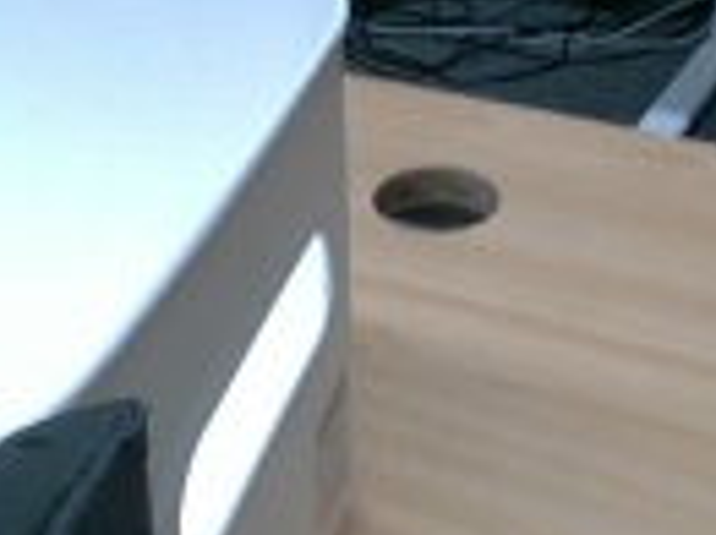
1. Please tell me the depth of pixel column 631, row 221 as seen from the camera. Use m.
0.452
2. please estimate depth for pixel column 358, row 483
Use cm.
34.5
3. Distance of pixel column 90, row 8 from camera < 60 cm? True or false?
true
